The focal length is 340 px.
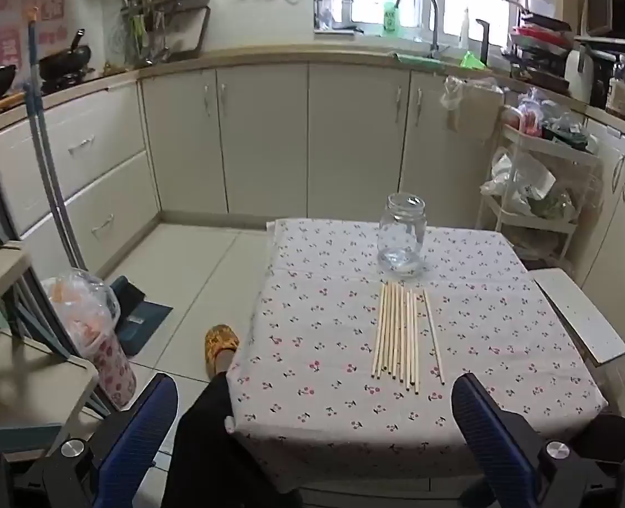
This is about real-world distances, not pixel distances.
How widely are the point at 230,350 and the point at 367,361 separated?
577 mm

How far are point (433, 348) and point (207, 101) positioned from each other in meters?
1.272

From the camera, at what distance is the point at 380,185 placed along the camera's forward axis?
135.7cm

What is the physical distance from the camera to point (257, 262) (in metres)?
1.373

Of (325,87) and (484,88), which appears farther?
(325,87)

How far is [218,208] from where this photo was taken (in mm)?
1557

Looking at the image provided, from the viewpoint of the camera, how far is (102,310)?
2.271ft

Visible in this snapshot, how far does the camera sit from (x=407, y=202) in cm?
58.1

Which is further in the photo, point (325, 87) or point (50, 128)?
point (325, 87)

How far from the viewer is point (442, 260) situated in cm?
64.2

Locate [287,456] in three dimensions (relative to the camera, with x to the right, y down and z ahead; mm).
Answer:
(-29, 230, 341)

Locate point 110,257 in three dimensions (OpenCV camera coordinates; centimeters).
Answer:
(-84.5, 0.1, 125.6)

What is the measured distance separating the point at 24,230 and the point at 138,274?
55.8 centimetres

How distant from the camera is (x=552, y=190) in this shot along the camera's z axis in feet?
3.206

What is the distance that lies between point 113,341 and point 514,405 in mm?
867

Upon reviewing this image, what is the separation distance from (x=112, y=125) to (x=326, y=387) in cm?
131.0

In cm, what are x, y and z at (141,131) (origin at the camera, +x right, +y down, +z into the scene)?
(-76.9, -56.8, 134.6)

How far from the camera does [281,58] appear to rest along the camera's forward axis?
113.5 centimetres

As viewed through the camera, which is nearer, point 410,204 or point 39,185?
point 410,204

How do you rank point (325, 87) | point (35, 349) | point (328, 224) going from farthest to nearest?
point (325, 87)
point (328, 224)
point (35, 349)

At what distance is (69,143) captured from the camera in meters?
0.923

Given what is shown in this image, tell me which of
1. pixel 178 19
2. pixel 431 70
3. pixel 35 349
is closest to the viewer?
pixel 35 349

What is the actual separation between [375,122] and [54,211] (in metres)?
1.103
